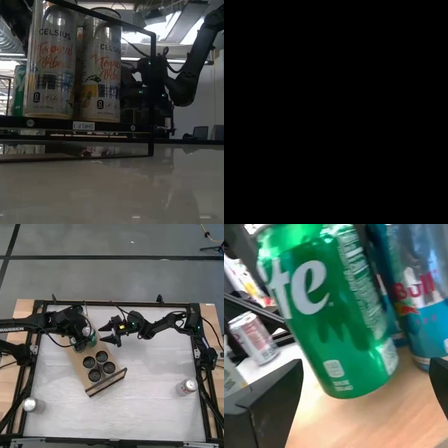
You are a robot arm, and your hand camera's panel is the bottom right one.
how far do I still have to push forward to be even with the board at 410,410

2.7 cm in the pointing direction.

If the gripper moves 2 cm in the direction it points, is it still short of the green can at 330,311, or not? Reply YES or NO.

NO.

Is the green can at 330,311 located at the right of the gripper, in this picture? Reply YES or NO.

NO.

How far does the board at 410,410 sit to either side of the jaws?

Should be 3.7 cm to the right.

